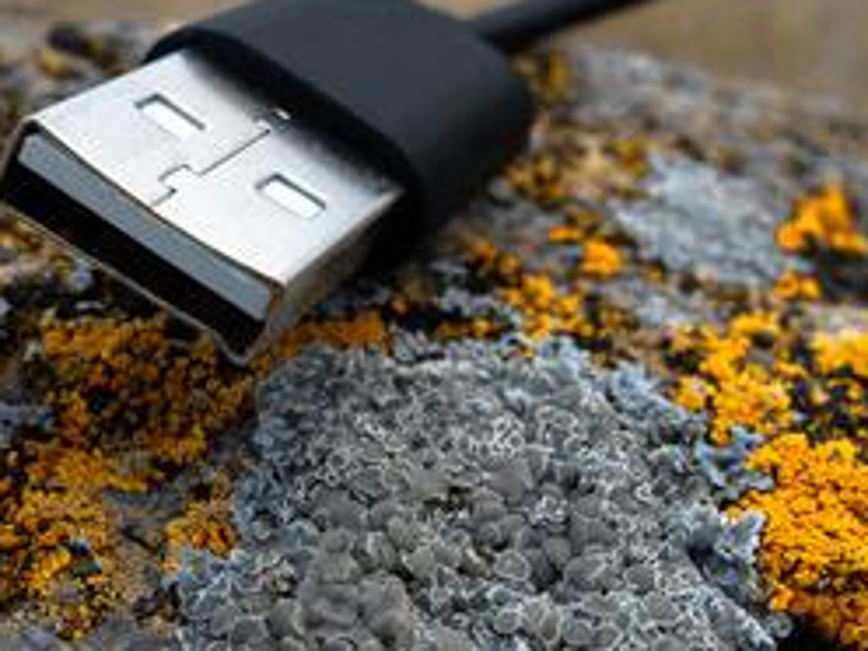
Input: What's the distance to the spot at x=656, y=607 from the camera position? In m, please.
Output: Around 0.060 metres.
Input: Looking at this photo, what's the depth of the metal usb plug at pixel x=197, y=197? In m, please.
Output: About 0.062 metres from the camera.
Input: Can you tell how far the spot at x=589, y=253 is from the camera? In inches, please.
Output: Roughly 2.9 inches from the viewpoint.
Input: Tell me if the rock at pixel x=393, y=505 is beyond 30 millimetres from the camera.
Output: Yes.
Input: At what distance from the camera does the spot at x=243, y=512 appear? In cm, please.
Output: Close to 6.3 centimetres.
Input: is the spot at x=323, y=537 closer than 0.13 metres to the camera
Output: Yes.
